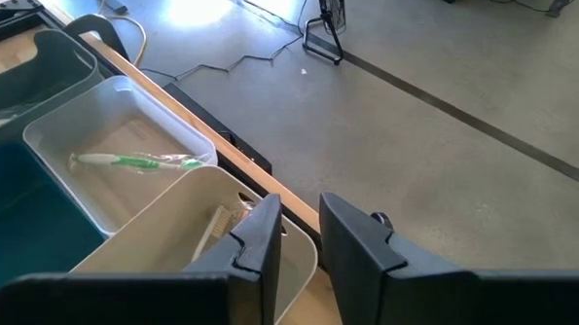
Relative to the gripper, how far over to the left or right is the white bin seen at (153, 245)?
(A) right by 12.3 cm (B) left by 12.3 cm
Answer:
(B) left by 12.3 cm
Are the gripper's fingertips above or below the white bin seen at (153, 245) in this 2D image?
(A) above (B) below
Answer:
(A) above
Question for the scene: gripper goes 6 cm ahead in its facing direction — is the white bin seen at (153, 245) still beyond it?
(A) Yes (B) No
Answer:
(A) Yes
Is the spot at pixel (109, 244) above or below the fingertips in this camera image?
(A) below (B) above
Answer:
(A) below
